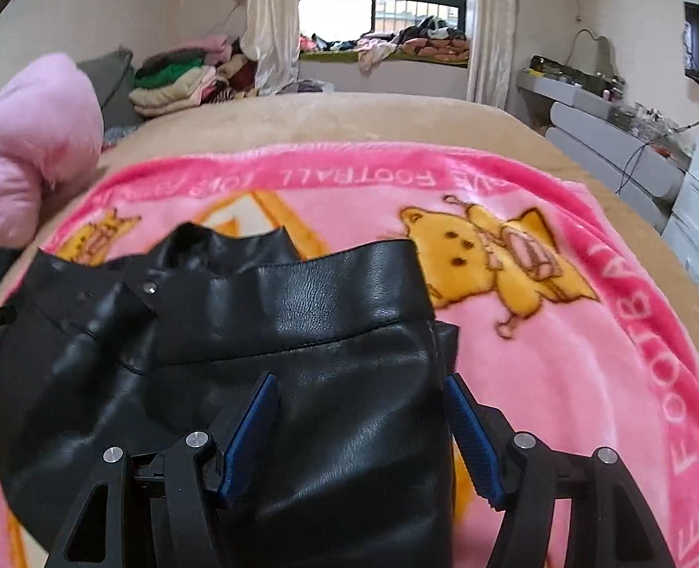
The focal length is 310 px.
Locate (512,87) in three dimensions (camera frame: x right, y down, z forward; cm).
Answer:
(134.0, -168.0, 193.5)

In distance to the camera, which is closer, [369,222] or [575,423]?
[575,423]

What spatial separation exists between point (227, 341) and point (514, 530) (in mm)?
154

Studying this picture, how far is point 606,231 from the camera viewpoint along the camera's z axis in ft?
1.030

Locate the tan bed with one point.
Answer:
[413,117]

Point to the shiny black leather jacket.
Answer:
(313, 333)

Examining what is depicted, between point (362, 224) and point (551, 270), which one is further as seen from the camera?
point (362, 224)

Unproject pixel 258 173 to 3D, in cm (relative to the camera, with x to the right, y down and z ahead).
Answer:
(-14.9, -18.2, 47.0)

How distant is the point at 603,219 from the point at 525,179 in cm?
14.1

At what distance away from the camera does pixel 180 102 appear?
4.635 feet

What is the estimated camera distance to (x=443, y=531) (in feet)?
0.292

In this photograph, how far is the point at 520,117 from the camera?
81.74 inches

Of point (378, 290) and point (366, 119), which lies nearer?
point (378, 290)

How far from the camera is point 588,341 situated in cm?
19.3

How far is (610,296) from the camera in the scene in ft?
0.754

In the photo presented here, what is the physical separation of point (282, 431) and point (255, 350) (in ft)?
0.151

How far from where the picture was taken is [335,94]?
4.032 ft

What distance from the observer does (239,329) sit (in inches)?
6.26

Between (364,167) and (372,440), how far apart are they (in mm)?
423
